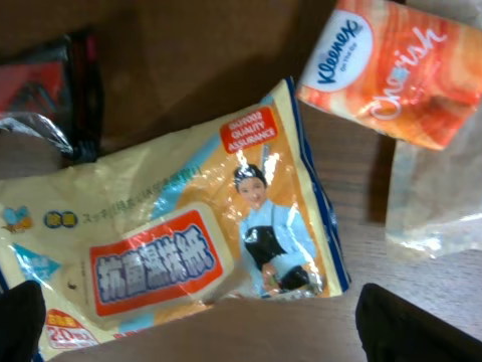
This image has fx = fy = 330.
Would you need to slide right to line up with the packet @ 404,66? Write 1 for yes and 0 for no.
1

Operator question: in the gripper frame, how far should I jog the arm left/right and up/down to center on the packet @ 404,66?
93 mm to the right, then 57 mm up

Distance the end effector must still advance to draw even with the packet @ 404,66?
83 mm

